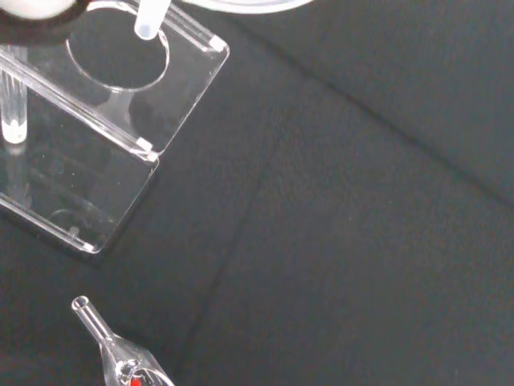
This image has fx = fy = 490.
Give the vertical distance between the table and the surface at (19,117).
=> ~4.0 cm
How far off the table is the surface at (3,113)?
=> ~4.2 cm
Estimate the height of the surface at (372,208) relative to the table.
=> ~0.0 cm
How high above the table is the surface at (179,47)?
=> ~18.0 cm
